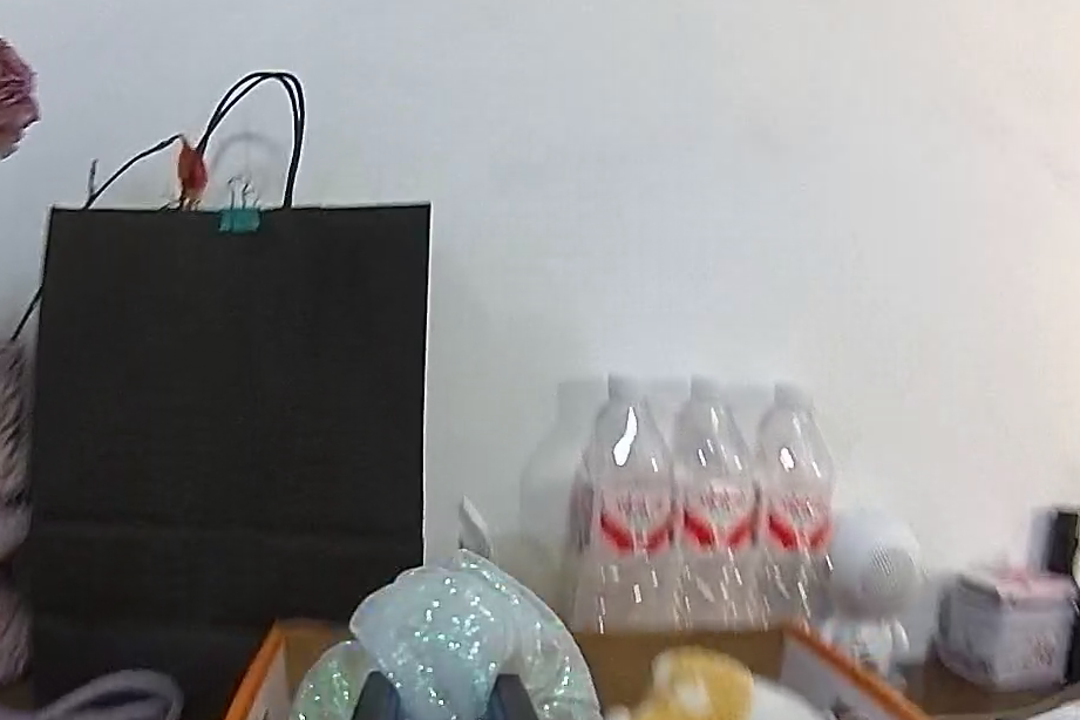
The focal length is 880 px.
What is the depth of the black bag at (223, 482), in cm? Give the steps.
True size ~ 30.5 cm
Opposite edges: (219, 714), (229, 231)
Apparent size = sqrt((229 - 219)**2 + (714 - 231)**2) = 483 px
Depth = focal length * true size / apparent size = 880 * 30.5 / 483 = 55.6 cm
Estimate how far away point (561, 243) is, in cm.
62.4
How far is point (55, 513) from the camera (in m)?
0.522
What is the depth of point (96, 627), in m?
0.529
